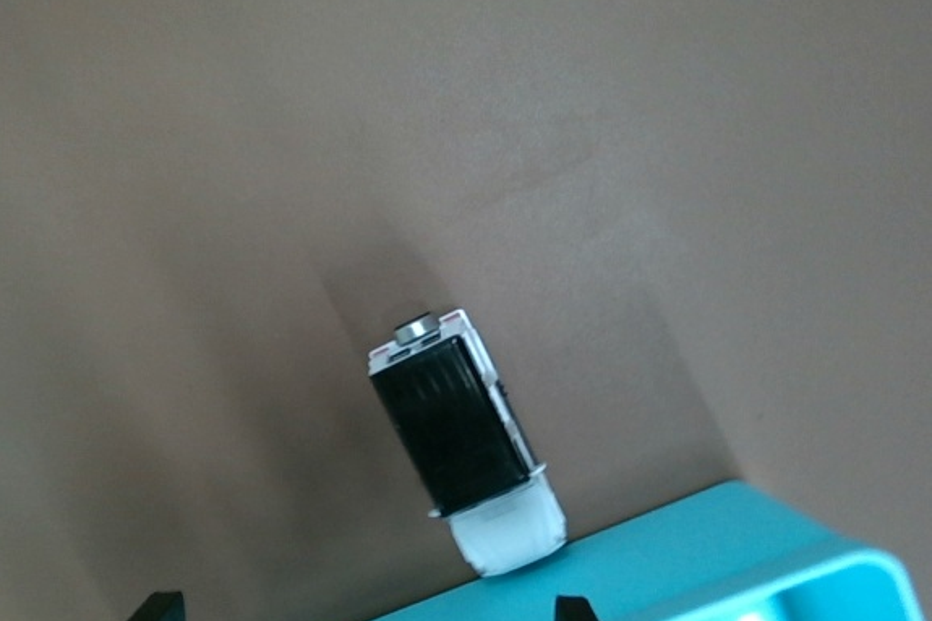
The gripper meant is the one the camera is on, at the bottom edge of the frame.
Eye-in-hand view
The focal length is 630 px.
Prompt: How far ahead, along the approach direction, is the turquoise bin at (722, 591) from the gripper fingers? (in cm) Reply in plain English.
Response: Roughly 5.5 cm ahead of the tips.

Prompt: Where does the turquoise bin sit, left or right, with respect to the gripper? Reply in plain English.
Response: Hmm, right.

